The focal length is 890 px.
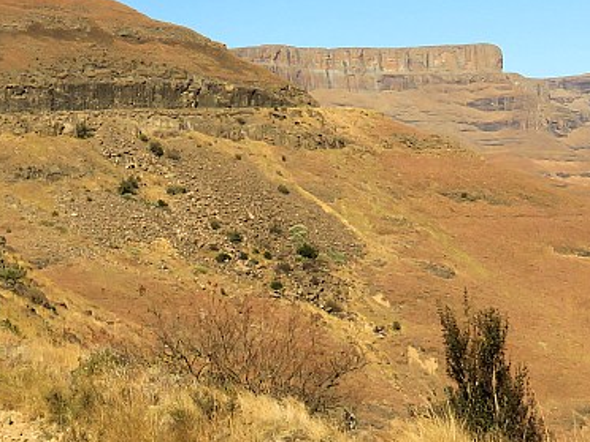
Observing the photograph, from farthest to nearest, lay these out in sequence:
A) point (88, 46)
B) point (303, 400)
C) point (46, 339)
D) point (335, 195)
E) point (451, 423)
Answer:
point (88, 46)
point (335, 195)
point (46, 339)
point (303, 400)
point (451, 423)

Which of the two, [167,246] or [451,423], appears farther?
[167,246]

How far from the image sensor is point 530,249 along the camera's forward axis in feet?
168

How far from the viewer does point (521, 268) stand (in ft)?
158

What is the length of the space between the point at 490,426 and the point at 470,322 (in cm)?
487

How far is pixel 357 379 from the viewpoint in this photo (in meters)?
28.9

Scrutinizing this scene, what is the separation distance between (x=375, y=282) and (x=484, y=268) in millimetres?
7423

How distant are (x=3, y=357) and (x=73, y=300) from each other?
1744 cm

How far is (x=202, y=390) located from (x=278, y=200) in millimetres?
38413

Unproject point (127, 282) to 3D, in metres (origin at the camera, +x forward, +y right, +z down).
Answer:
(33.78, -6.44, 2.39)

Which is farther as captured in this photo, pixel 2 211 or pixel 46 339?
pixel 2 211

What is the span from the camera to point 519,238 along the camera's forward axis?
173 ft

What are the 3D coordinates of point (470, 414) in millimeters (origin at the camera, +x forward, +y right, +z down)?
(11027, 2020, 2299)

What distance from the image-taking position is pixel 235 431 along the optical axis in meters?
8.40

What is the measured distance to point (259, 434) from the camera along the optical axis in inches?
328

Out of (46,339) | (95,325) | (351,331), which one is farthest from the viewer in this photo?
(351,331)

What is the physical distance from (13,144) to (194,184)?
9.73m

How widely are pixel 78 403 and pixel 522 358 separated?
92.3 ft

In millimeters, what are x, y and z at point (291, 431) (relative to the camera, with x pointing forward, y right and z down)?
(8600, -55, 2019)

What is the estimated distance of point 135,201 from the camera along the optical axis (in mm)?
42479

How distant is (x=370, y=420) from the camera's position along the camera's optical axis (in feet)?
74.3

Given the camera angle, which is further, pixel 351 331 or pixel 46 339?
pixel 351 331

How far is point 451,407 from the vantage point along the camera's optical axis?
11062 mm
